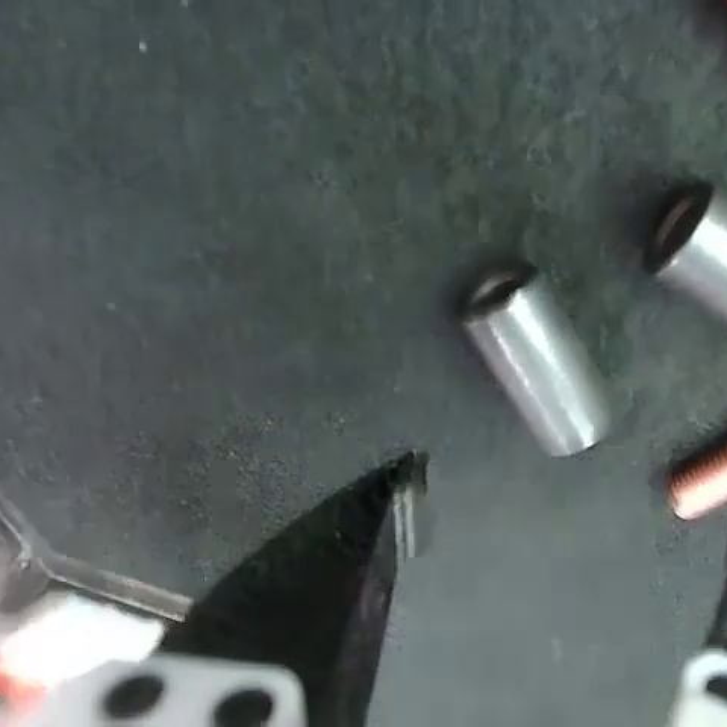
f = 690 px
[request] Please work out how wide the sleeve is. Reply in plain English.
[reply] I'd estimate 0.018 m.
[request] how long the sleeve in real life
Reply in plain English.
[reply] My estimate is 0.042 m.
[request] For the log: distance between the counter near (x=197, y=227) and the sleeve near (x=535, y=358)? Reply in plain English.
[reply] Approximately 0.074 m.
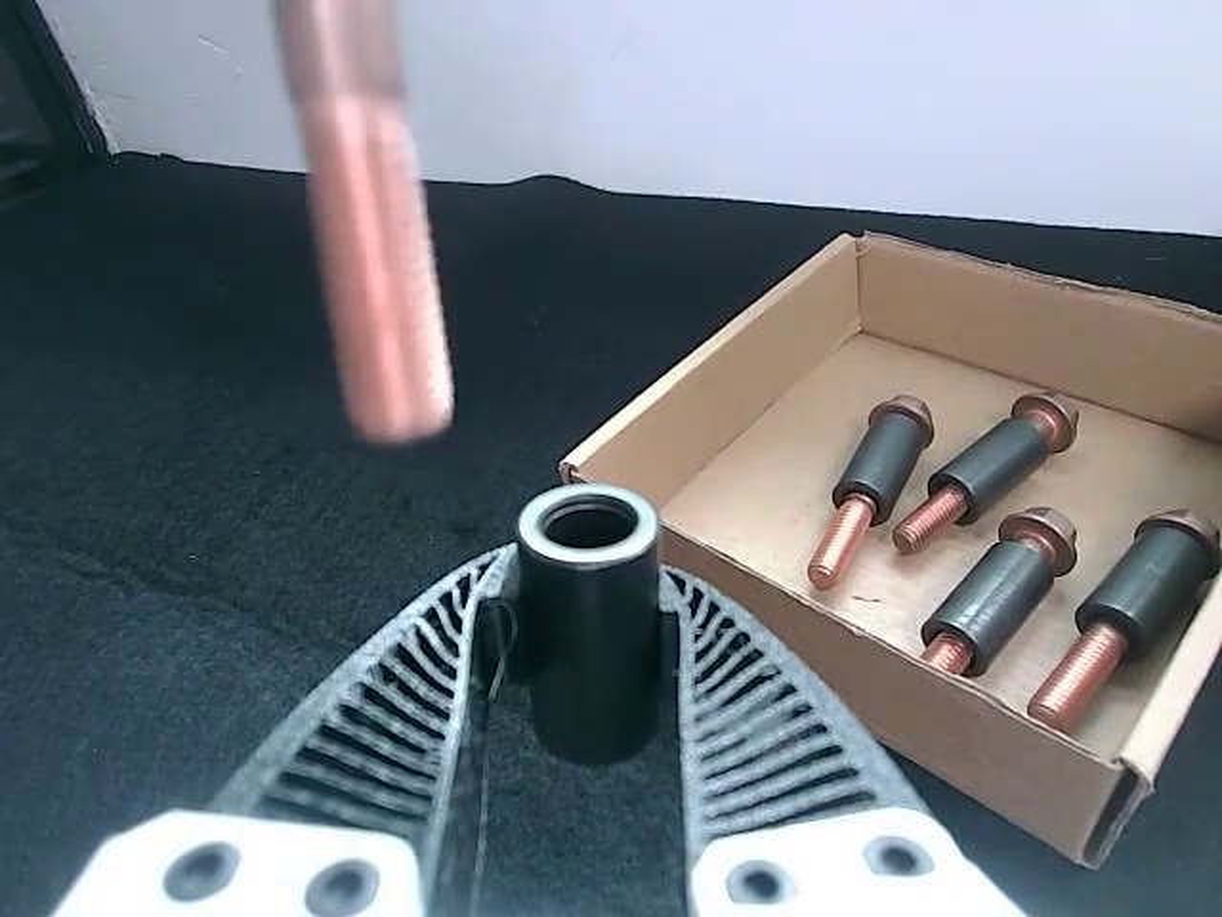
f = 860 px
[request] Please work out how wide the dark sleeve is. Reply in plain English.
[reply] I'd estimate 0.019 m.
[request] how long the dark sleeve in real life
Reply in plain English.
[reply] My estimate is 0.042 m.
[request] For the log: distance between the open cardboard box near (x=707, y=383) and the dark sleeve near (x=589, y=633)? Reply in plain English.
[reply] Approximately 0.169 m.
